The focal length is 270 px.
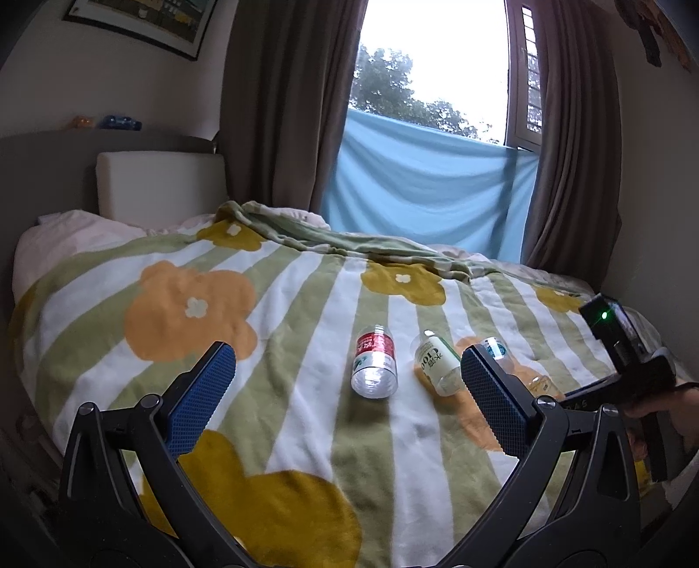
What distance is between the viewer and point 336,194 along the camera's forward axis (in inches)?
49.95

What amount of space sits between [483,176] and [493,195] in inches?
4.51

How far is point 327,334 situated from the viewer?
46.4 centimetres

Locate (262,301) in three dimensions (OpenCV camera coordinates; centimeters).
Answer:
(-16.6, 5.8, 50.2)

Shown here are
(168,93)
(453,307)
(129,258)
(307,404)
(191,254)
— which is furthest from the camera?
(168,93)

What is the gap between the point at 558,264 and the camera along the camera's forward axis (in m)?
1.090

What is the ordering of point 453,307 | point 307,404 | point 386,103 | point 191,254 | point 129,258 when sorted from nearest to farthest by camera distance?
point 307,404
point 129,258
point 191,254
point 453,307
point 386,103

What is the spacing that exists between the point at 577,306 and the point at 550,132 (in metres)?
0.867

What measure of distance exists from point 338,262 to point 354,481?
0.591 meters

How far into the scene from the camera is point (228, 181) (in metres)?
1.065

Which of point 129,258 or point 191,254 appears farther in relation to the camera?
point 191,254

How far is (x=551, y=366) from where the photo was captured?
0.421 meters

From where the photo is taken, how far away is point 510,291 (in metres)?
0.707

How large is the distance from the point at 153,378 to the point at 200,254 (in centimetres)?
35.9

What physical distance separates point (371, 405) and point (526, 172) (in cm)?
139.7

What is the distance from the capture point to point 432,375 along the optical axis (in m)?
0.357

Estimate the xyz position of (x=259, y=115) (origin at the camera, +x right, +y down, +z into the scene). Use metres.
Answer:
(-0.391, -0.690, 0.998)

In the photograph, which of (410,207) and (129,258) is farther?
(410,207)

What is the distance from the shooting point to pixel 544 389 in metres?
0.352

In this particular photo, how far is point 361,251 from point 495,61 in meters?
1.348

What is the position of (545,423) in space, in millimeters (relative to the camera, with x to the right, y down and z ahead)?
(56, 43, 52)

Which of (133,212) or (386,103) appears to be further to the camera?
(386,103)

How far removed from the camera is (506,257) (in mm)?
1268
